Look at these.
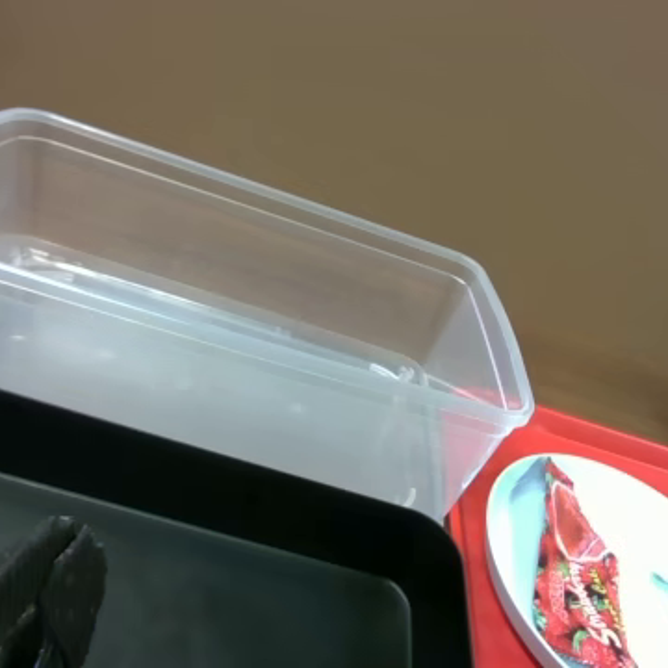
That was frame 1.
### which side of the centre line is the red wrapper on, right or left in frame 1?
right

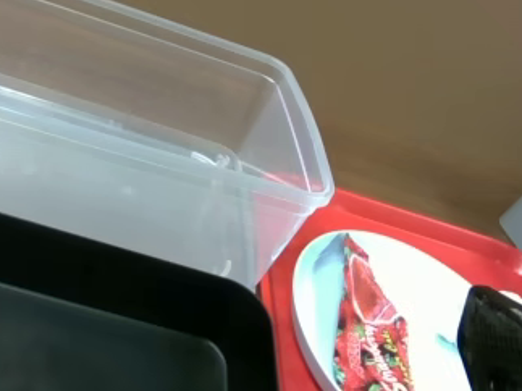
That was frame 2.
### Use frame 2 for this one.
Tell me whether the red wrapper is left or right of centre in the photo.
right

